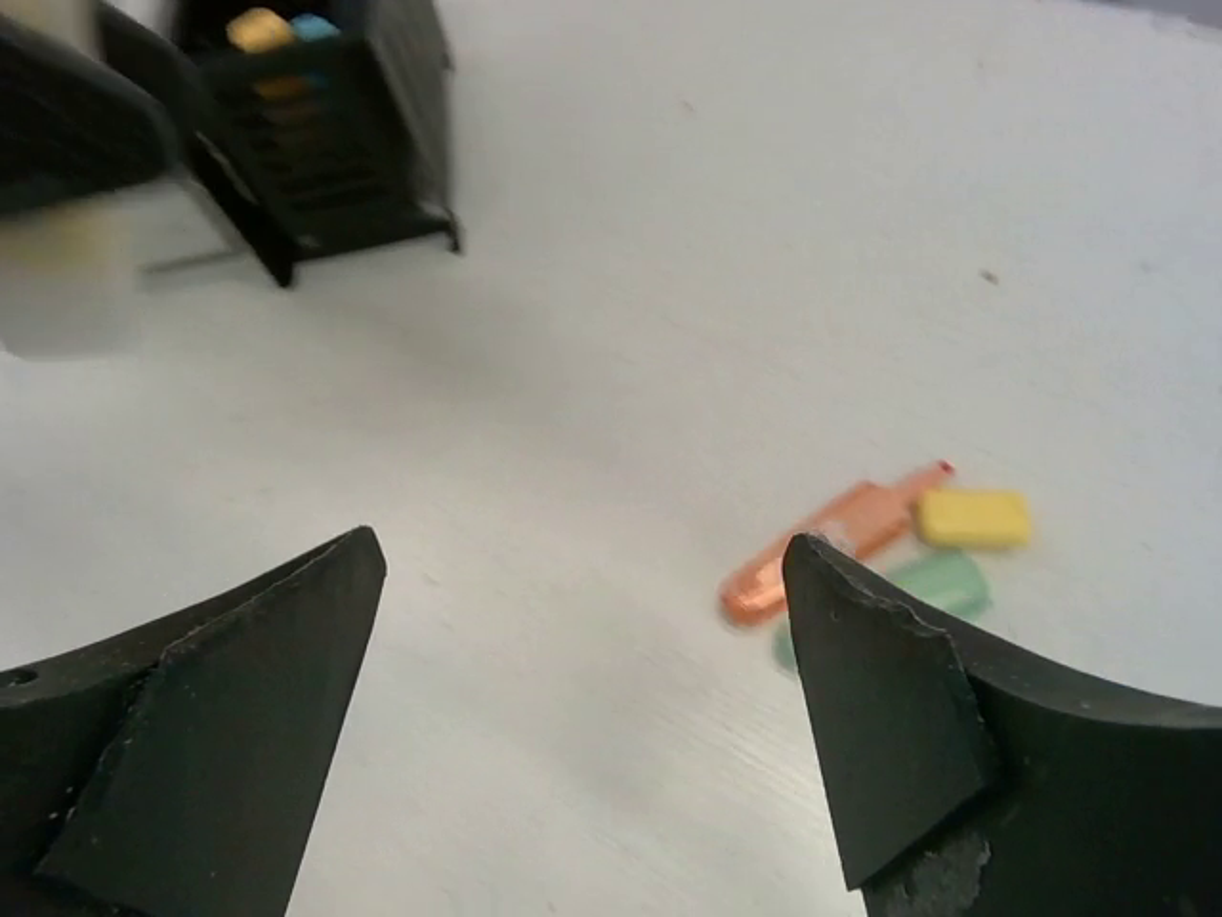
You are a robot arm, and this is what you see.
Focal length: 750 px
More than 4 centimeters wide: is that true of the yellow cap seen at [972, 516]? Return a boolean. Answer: false
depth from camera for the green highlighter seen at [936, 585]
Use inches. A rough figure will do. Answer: 12
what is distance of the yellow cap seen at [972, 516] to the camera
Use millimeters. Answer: 301
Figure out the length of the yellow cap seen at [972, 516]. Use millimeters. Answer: 44
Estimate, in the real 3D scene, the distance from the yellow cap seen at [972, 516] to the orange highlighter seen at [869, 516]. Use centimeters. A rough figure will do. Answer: 4
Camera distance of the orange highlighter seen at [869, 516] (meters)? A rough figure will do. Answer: 0.31
